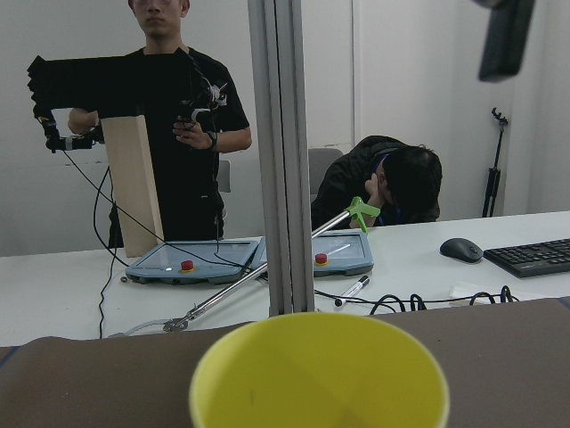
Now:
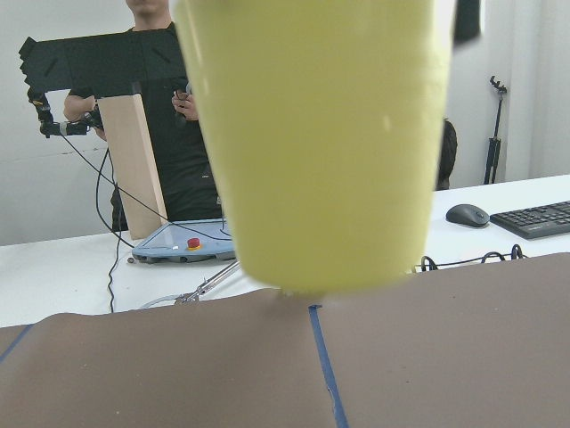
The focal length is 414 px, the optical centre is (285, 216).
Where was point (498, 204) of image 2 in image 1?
[492, 240]
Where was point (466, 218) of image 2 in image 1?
[459, 252]
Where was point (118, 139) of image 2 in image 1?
[118, 158]
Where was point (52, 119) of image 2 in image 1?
[58, 135]
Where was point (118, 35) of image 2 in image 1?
[125, 58]
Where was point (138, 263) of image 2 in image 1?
[131, 283]
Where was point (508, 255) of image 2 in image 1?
[498, 296]
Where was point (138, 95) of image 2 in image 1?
[142, 117]
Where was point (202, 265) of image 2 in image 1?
[194, 288]
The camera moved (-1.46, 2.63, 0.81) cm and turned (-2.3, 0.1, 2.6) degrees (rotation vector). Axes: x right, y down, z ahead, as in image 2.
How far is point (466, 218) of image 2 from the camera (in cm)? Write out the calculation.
Match in image 1: (459, 252)
Lens distortion: small
With the camera's turn undone = (459, 252) rotated by (2.3, -0.1, -2.6) degrees = (459, 227)
Shift in y = 227 - 218 = 9 px, too small to triangulate
Depth: about 103.4 cm
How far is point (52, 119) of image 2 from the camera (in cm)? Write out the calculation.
Match in image 1: (58, 135)
Lens distortion: small
With the camera's turn undone = (58, 135) rotated by (2.3, -0.1, -2.6) degrees = (51, 128)
Shift in y = 128 - 119 = 9 px, too small to triangulate
Depth: about 131.5 cm
